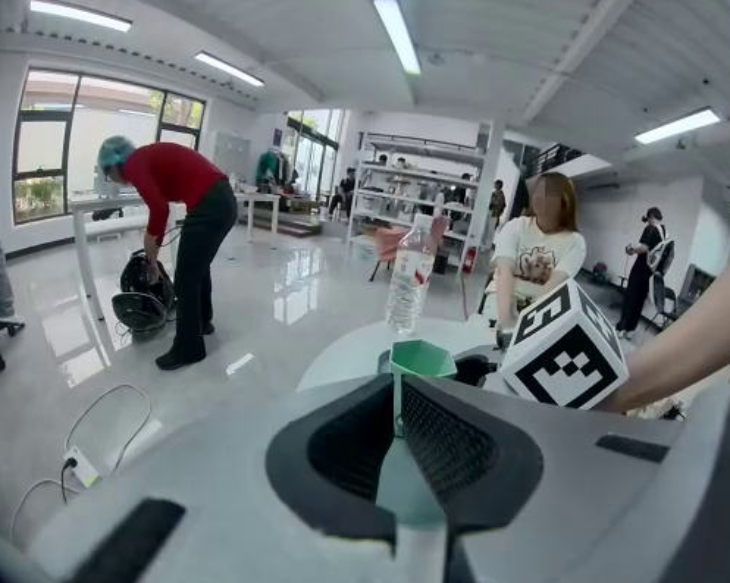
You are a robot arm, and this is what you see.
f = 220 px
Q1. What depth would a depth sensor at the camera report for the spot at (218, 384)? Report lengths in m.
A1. 1.02 metres

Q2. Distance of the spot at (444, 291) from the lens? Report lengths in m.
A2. 2.61 metres

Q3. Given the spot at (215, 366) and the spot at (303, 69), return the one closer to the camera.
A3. the spot at (215, 366)

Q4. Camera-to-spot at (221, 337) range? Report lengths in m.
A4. 1.34 metres

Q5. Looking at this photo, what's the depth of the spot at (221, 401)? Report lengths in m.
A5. 0.94 metres

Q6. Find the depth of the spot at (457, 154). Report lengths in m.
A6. 2.80 metres

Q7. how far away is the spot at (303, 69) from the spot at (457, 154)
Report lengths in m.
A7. 2.87 metres

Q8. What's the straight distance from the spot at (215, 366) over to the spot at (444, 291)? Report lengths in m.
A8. 2.37 metres

